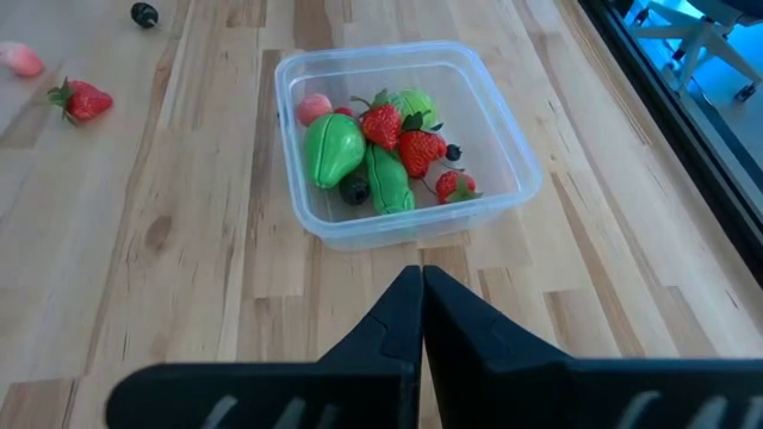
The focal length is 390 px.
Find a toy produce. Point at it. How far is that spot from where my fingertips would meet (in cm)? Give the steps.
Where the fingertips would meet: pixel (425, 282), depth ≈ 10.9 cm
Toy produce: pixel (335, 142), depth ≈ 30.2 cm
Forward = object depth - fingertip depth = 30.2 - 10.9 = 19.3 cm
Right of the fingertips ≈ -5.2 cm
Down from the fingertips ≈ -7.6 cm
Straight-line distance = √(forward² + right² + down²) = √(19.3² + (-5.2)² + (-7.6)²) = 21.4 cm
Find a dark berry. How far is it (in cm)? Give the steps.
Location: (353, 186)
Opposite edges: (340, 190), (370, 190)
Span in pixels = 370 - 340 = 30 px
Physical span ≈ 2.5 cm
Distance from the camera = focal length × physical span / span in pixels = 390 × 2.5 / 30 = 32.5 cm
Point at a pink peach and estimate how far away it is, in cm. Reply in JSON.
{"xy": [314, 106], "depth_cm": 32.2}
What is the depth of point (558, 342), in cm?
28.0
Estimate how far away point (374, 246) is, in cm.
30.5
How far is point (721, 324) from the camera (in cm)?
29.8
